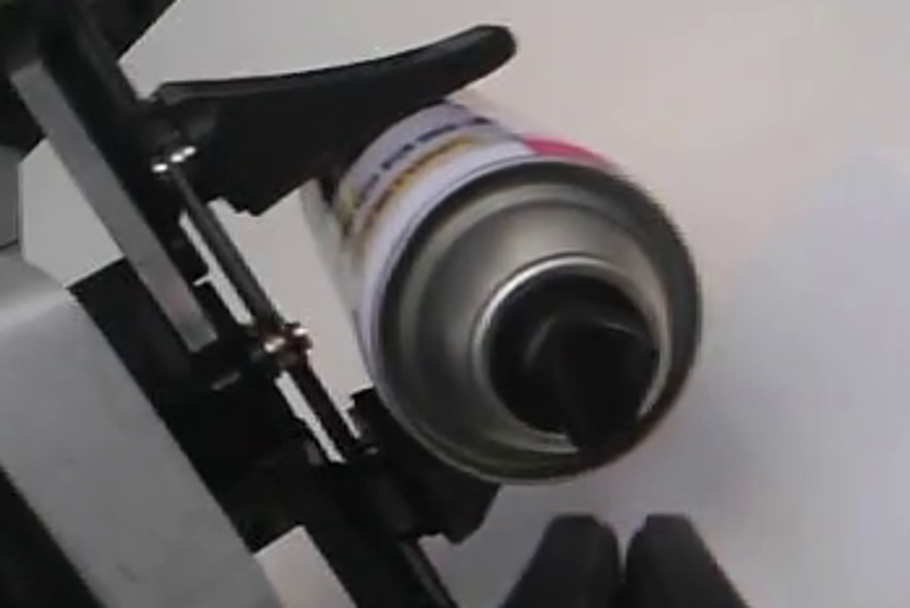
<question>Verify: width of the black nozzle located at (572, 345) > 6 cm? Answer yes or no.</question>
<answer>No</answer>
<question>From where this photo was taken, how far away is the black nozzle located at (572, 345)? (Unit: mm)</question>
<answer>Approximately 210 mm</answer>
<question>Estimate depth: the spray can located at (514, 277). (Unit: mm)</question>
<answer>Approximately 220 mm</answer>
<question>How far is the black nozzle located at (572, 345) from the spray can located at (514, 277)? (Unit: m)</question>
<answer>Approximately 0.018 m</answer>
